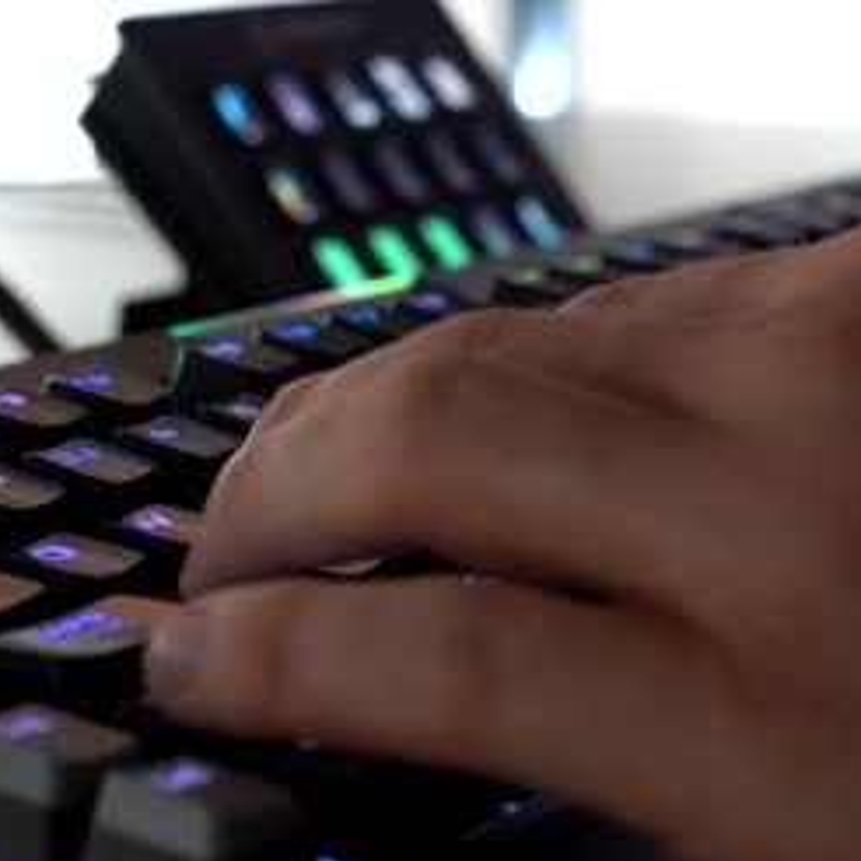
Say the depth of the row of keys at (x=344, y=99). Answer in cm. -> 103.1 cm
Distance from camera: which is greater, the surface at (x=246, y=533) or the surface at (x=281, y=180)? -> the surface at (x=281, y=180)
Give me the range from the camera to the surface at (x=281, y=71). Answer in cm. -> 101.1 cm
How much distance separates the camera from the surface at (x=512, y=610), in cm? -> 56.6 cm
Distance from the surface at (x=281, y=71) to the row of keys at (x=344, y=99), in cm? -> 2.8 cm
Calculate the distance from the surface at (x=246, y=533) to the surface at (x=512, y=610). Answer in cm. -> 7.3 cm
